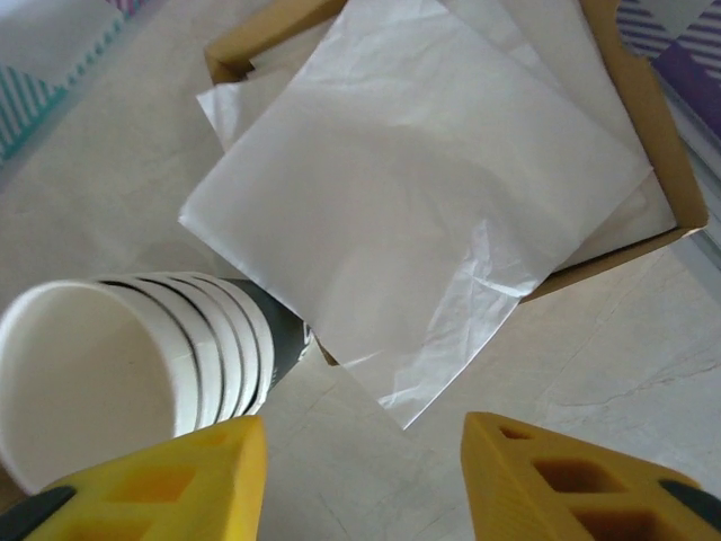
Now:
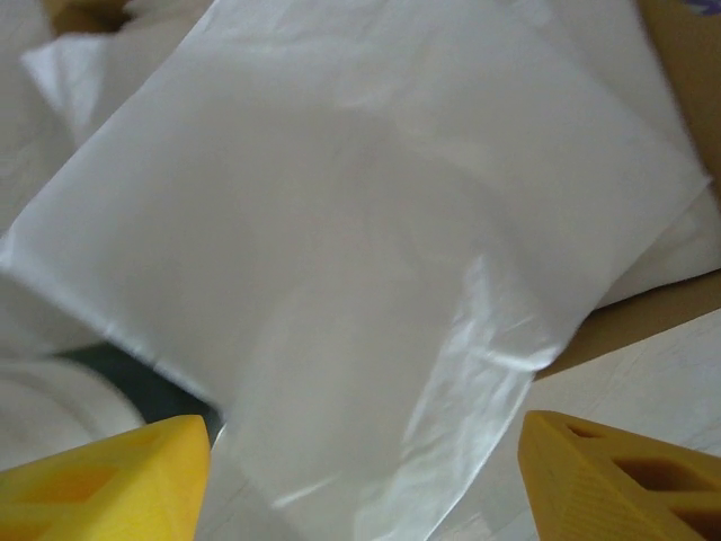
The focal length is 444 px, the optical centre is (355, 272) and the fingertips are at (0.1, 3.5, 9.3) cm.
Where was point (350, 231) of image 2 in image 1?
[397, 205]
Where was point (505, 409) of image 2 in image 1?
[497, 318]
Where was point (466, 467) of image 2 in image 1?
[468, 350]
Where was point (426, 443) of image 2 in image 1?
[442, 333]
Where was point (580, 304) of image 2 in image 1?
[555, 255]
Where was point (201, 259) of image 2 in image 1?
[297, 226]
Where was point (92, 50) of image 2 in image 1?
[234, 91]
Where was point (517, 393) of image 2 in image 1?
[507, 310]
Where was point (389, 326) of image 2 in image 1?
[421, 265]
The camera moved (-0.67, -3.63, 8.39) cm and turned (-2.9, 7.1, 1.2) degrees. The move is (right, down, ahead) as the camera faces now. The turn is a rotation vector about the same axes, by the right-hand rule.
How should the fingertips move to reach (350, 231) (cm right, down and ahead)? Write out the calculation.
In image 1: (397, 205)
Lens distortion: small
With the camera's turn undone = (397, 205) rotated by (2.9, -7.1, -1.2) degrees = (340, 182)
Disparity in y = 182 - 231 = -49 px
Pixels from centre = 182 - 272 = -90 px
Depth = (focal length * move down - pixels from centre * move ahead) / disparity = (444 * (-3.63) - (-90) * 8.39) / (-49) = (-1611.72 - (-755.1)) / (-49) = -856.62 / (-49) = 17.5 cm
Right of the camera = (x - centre x) * depth / focal length = (350 - 355) * 17.5 / 444 = -0.2 cm
Down from the camera = (y - centre y) * depth / focal length = (231 - 272) * 17.5 / 444 = -1.6 cm
From the fingertips = (right, down, depth) - fingertips = (-0.2, -1.6, 17.5) - (0.1, 3.5, 9.3) = (-0.3, -5.1, 8.2) cm
Is that point where the fingertips would close? no
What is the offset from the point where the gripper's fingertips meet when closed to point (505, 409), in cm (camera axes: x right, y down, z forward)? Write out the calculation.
In image 1: (497, 318)
Lens distortion: small
With the camera's turn undone = (497, 318) rotated by (2.9, -7.1, -1.2) degrees = (439, 292)
Disparity in y = 292 - 409 = -117 px
Pixels from centre = 292 - 272 = 20 px
Depth = (focal length * move down - pixels from centre * move ahead) / disparity = (444 * (-3.63) - 20 * 8.39) / (-117) = (-1611.72 - 167.8) / (-117) = -1779.52 / (-117) = 15.2 cm
Right of the camera = (x - centre x) * depth / focal length = (505 - 355) * 15.2 / 444 = 5.1 cm
Down from the camera = (y - centre y) * depth / focal length = (409 - 272) * 15.2 / 444 = 4.7 cm
From the fingertips = (right, down, depth) - fingertips = (5.1, 4.7, 15.2) - (0.1, 3.5, 9.3) = (5.0, 1.2, 5.9) cm
Is that point where the fingertips would close? no
